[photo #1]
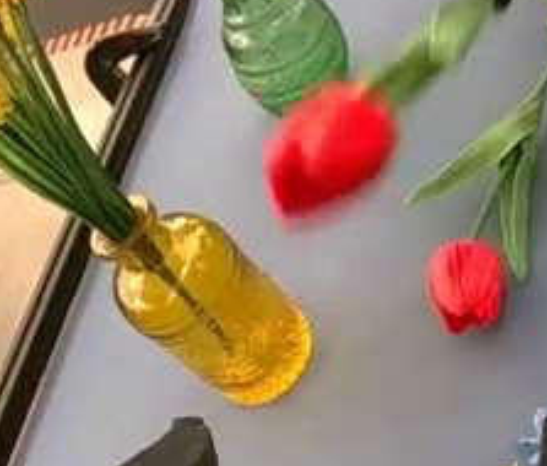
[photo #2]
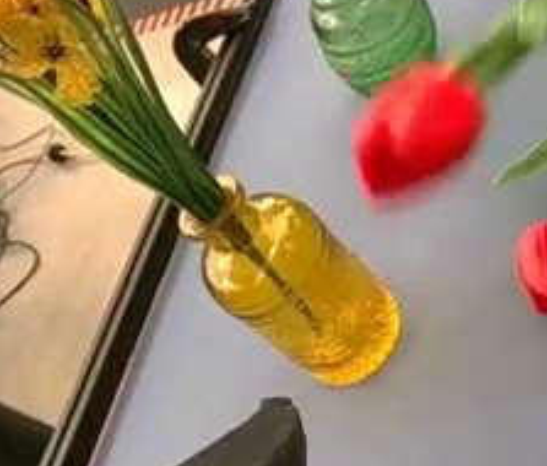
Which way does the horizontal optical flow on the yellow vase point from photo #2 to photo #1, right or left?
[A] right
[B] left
[B] left
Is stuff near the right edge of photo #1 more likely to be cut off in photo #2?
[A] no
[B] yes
[B] yes
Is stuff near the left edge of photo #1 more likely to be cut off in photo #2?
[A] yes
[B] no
[B] no
